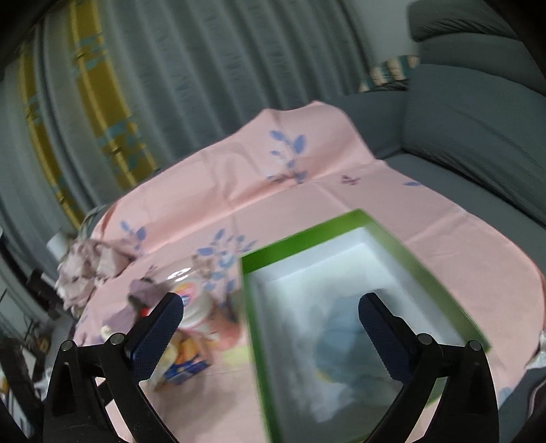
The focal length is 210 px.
Query: How much farther away does the spot at column 323, row 160 sit than the spot at column 176, row 369, in cm?
Result: 35.7 centimeters
Query: How much farther away does the spot at column 123, row 292 sit than the spot at column 214, row 325, in cm?
Result: 23.5 centimeters
Query: How much farther away does the spot at column 343, row 227 sit than the spot at column 256, row 323, in cm?
Result: 7.7 centimeters
Query: I want to know how far the spot at column 256, row 323 is from the spot at column 176, row 369. (in cm)
Result: 14.2 centimeters
Query: Please determine how far apart the spot at column 343, row 227 and the spot at column 123, row 292 are. (in cm)
Result: 58.2 centimeters
Query: How far does the spot at column 211, row 300 sit from the spot at column 214, row 325, in cm?
Result: 3.3 centimeters
Query: Say the depth of the spot at column 211, row 300. (in cm)
Result: 23.9 centimeters
